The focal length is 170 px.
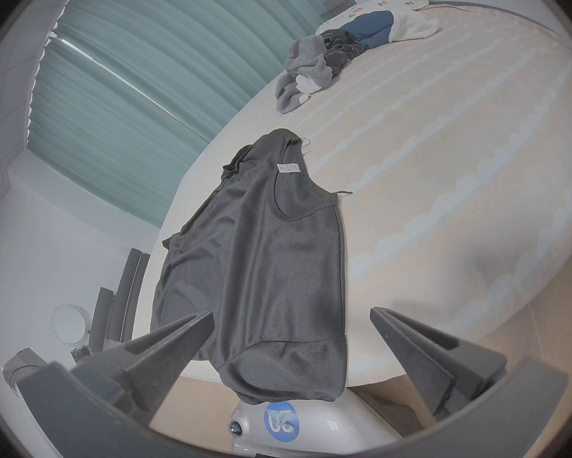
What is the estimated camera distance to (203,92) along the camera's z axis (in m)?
1.151

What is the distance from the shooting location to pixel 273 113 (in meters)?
0.477

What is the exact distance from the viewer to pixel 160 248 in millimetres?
756

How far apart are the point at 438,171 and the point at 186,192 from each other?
103.0cm

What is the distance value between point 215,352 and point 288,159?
31.1 centimetres

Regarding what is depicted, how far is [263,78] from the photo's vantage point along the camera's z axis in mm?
1157

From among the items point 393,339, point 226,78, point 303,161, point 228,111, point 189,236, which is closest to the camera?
point 393,339

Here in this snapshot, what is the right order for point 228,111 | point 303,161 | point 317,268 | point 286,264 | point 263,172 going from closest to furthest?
point 317,268 < point 286,264 < point 303,161 < point 263,172 < point 228,111

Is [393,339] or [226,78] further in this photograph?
[226,78]

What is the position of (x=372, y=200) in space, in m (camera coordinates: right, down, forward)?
(0.083, -0.027, 0.154)

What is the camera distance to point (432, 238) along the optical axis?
0.105 m

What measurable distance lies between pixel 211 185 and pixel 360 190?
0.509 meters

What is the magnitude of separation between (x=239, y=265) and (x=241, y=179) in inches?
7.70

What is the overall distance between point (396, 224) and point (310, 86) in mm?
409

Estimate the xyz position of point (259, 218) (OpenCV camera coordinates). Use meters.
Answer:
(-0.040, -0.016, 0.256)

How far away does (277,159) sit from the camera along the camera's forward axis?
0.987 feet

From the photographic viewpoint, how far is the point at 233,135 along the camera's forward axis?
70.7cm

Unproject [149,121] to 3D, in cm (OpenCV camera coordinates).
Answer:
(-130.9, -101.7, 119.2)

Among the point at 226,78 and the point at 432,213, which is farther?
the point at 226,78

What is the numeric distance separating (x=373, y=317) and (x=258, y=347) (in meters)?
0.125

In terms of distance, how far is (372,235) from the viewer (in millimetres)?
140

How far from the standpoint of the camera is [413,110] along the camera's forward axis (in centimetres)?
15.6

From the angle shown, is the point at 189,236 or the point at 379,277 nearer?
the point at 379,277
